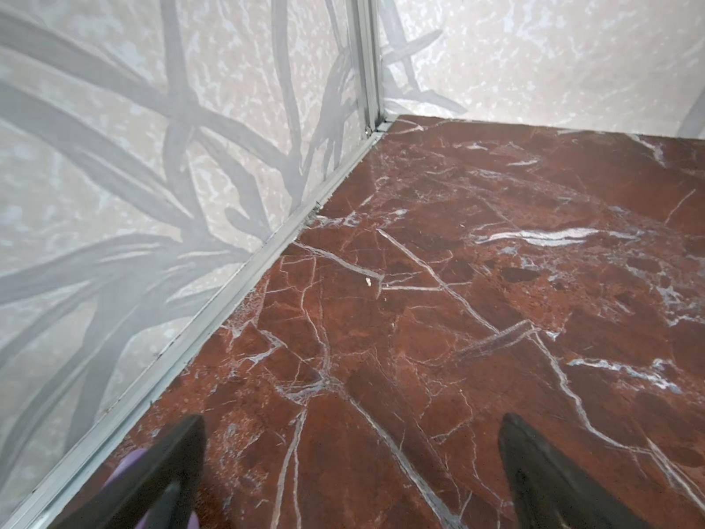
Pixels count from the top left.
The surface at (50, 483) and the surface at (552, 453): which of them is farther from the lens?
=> The surface at (50, 483).
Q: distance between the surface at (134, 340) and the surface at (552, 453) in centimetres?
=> Approximately 32.9 cm.
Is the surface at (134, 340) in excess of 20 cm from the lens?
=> Yes.
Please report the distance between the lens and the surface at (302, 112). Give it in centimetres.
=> Approximately 38.2 cm.
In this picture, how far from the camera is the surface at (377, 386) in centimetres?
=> Approximately 20.0 cm.
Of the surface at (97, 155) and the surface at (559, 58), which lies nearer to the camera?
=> The surface at (97, 155).
